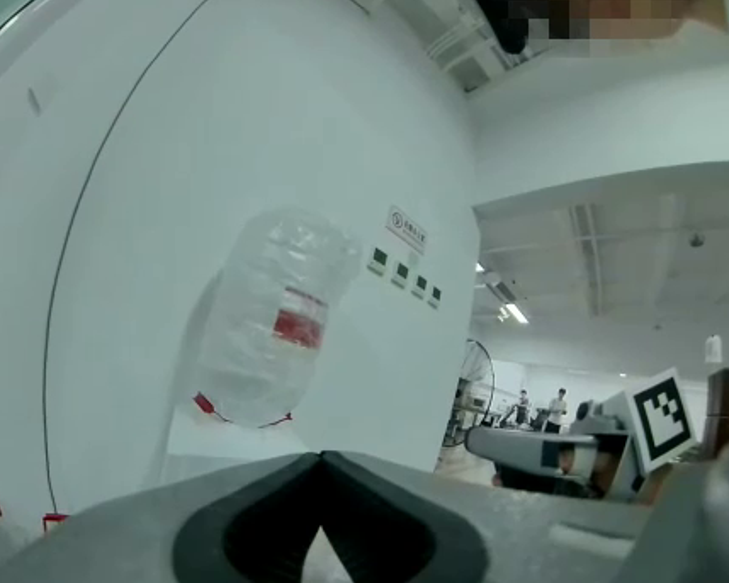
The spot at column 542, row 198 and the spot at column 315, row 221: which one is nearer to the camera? the spot at column 315, row 221
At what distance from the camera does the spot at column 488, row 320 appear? ~606.0cm
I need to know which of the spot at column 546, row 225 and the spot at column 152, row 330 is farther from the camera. the spot at column 546, row 225
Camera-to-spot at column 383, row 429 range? ~97.1cm
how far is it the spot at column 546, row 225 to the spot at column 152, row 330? ~366.5cm
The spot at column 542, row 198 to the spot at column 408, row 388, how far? ~129.1cm
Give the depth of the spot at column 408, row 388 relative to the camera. ~108.8cm
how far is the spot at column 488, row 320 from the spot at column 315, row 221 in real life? ~641.7cm
